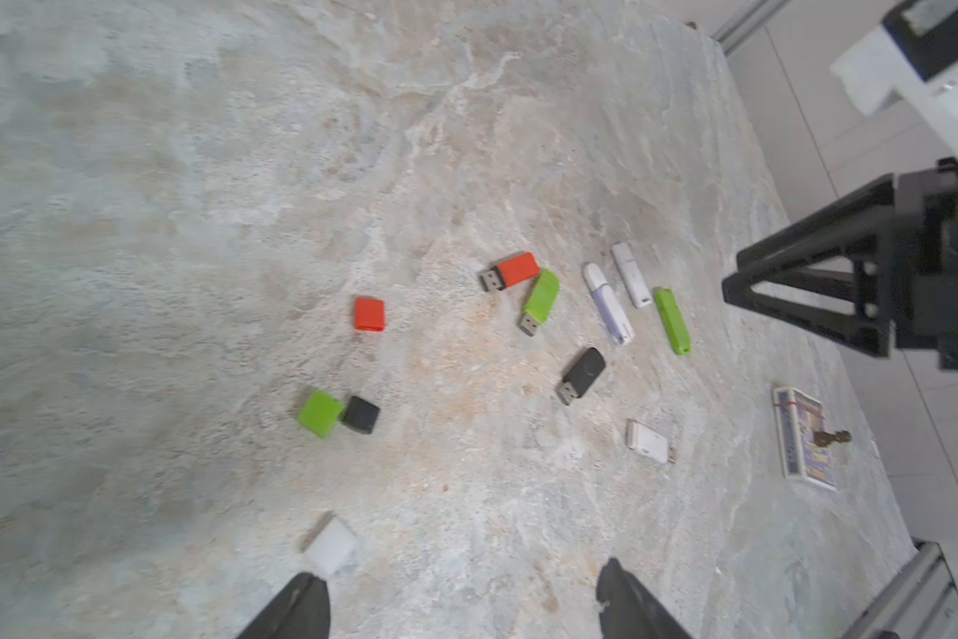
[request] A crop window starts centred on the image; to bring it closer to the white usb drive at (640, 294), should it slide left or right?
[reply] right
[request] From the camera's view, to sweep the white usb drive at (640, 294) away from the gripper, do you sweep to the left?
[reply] no
